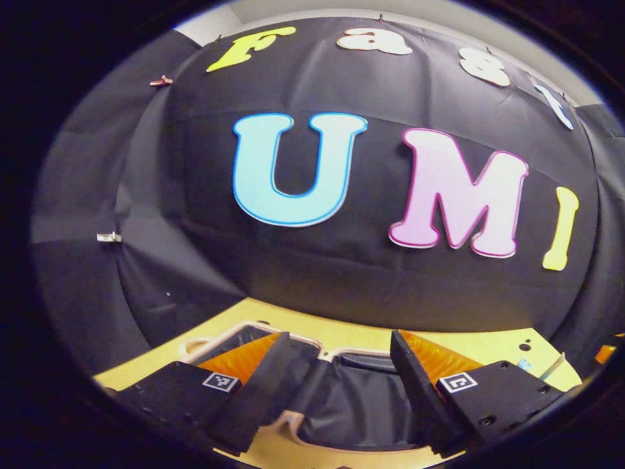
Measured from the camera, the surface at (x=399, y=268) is 45.3 centimeters away.
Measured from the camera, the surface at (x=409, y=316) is 48.8 centimeters away.
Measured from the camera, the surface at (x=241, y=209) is 52.3 centimeters away.
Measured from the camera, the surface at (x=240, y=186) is 49.2 centimeters away.
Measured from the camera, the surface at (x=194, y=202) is 56.6 centimeters away.
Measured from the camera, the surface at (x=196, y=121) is 50.7 centimeters away.
